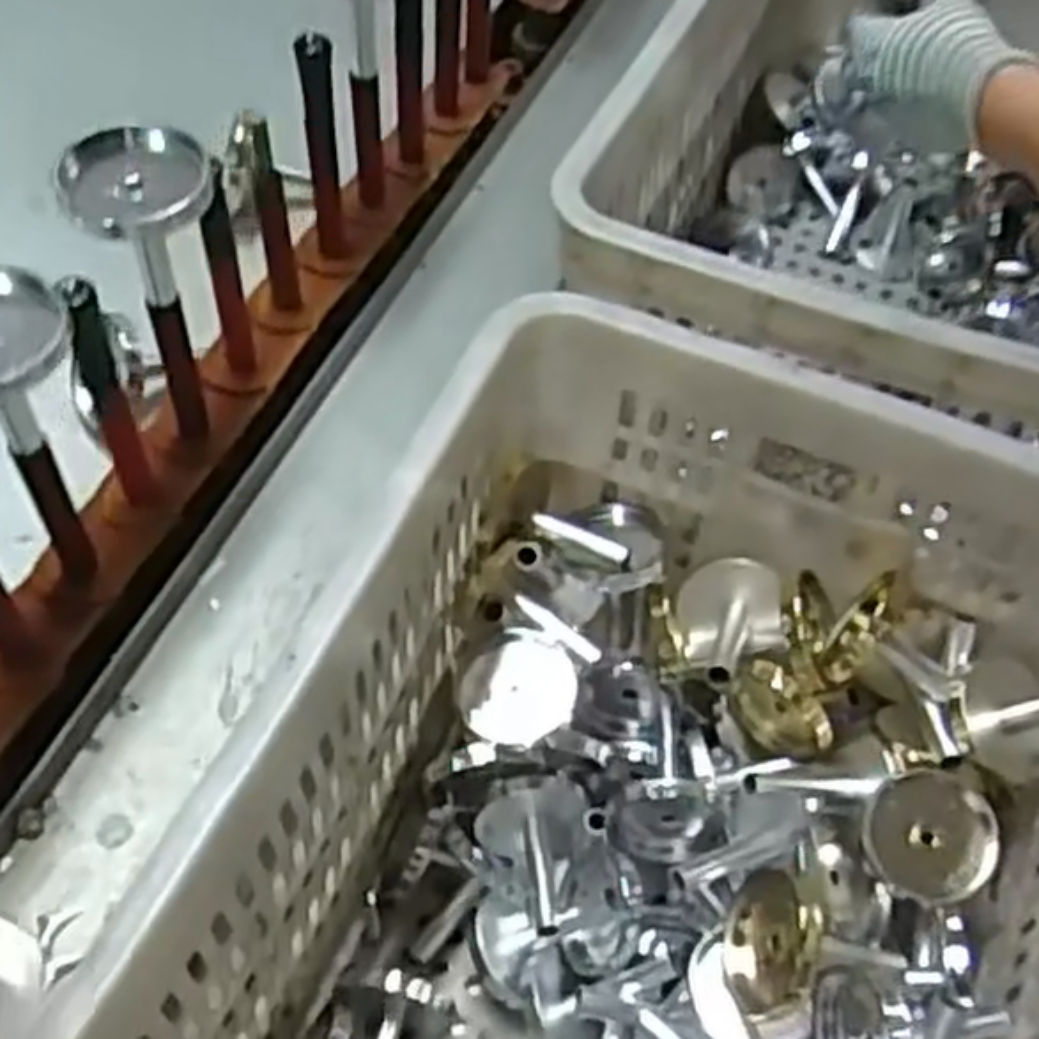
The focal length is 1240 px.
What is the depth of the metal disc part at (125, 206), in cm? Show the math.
Edge pixels: (150, 126), (151, 306)
Physical size ≈ 8.2 cm
Size in the image = √((151 - 150)² + (306 - 126)²) = 180 px
Depth = focal length · physical size / size in the image = 1240 · 8.2 / 180 = 56.5 cm
